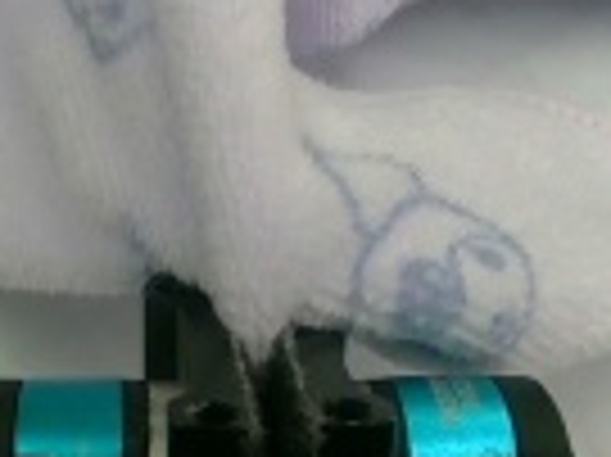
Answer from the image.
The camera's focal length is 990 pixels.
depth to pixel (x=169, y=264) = 0.110 m
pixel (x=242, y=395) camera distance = 0.083 m
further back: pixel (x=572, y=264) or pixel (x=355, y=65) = Pixel (x=355, y=65)
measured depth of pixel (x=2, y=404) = 0.083 m
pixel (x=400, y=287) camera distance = 0.108 m
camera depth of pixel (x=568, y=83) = 0.198 m
